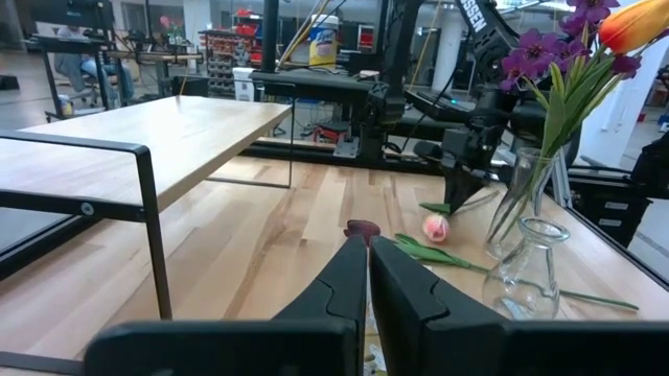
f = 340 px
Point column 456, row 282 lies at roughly 39.5 centimeters from the camera.
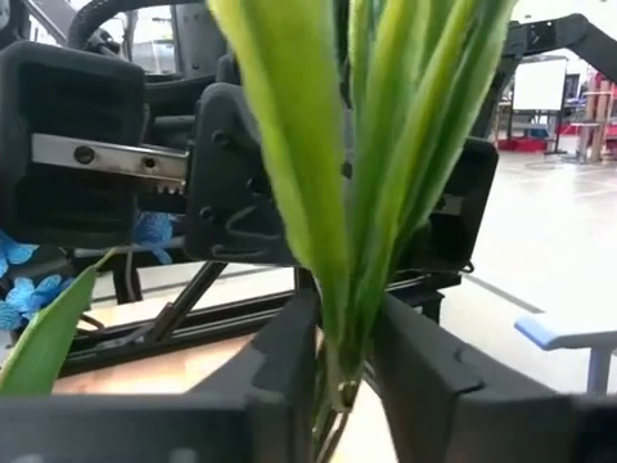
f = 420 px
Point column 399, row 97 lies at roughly 8.6 centimeters from the camera.
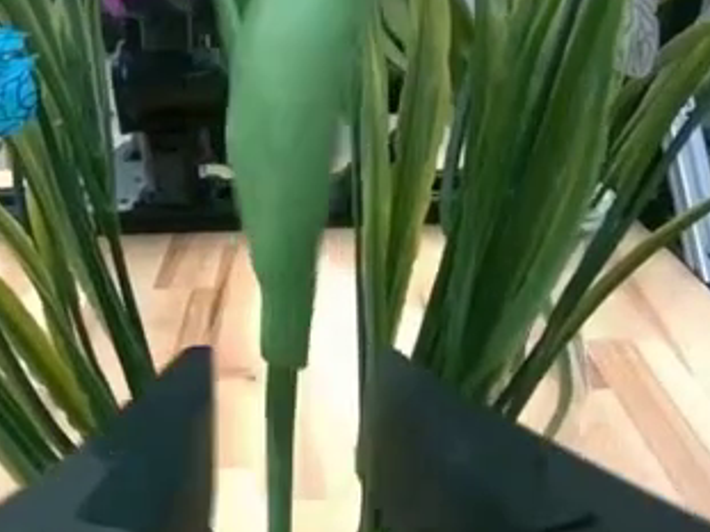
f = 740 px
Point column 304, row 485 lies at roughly 34.7 centimeters from the camera.
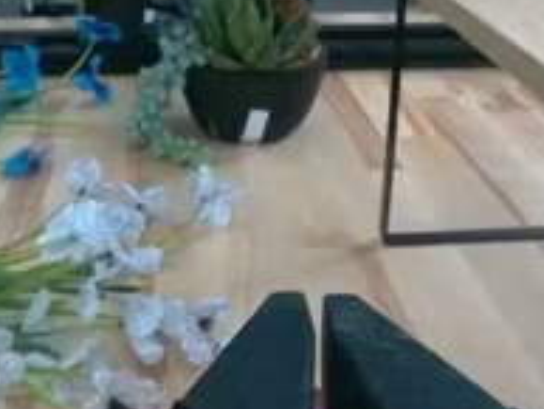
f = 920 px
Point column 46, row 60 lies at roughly 71.6 centimeters from the camera.
